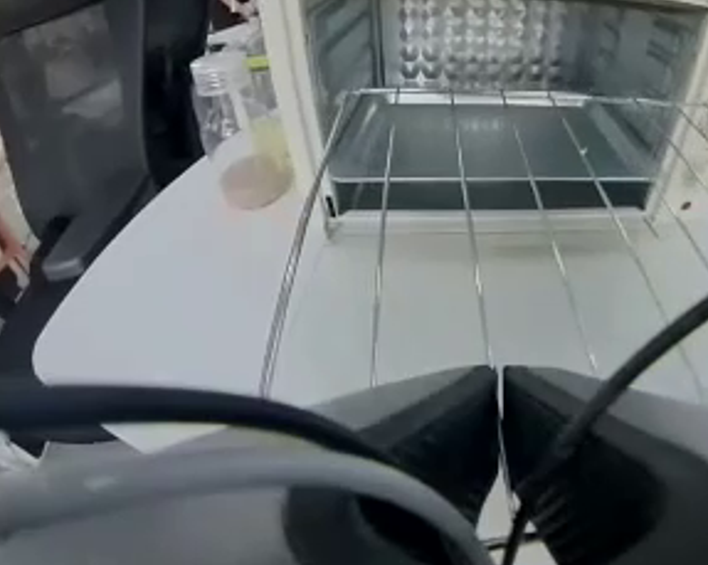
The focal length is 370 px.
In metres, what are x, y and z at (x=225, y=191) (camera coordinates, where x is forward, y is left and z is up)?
(0.448, 0.154, 0.100)

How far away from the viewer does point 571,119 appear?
1.196 feet

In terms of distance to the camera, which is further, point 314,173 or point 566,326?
point 314,173

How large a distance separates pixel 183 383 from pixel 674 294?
439mm

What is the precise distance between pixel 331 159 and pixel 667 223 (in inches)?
13.98

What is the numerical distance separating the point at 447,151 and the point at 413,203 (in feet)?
0.24

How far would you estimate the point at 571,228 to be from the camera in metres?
0.32

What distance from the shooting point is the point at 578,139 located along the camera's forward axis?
1.114 feet

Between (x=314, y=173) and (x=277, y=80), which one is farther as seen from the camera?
(x=314, y=173)

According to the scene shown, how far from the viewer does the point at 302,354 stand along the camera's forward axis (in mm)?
320

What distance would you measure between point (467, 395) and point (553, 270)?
274mm

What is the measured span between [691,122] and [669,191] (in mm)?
79

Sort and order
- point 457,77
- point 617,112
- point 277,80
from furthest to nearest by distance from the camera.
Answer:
point 457,77 → point 617,112 → point 277,80

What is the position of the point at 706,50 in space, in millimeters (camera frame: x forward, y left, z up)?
(158, -262, 170)

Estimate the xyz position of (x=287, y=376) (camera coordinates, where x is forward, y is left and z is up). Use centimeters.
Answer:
(31.1, 5.3, -7.3)

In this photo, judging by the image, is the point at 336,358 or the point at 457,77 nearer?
the point at 336,358

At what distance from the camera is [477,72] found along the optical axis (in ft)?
1.46

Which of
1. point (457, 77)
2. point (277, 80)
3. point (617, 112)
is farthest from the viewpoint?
point (457, 77)

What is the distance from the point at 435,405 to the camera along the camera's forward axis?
88mm

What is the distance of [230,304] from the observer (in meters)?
0.37

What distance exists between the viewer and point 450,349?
293 mm

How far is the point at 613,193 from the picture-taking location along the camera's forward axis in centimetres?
30.3

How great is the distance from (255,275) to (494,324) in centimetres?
23.2
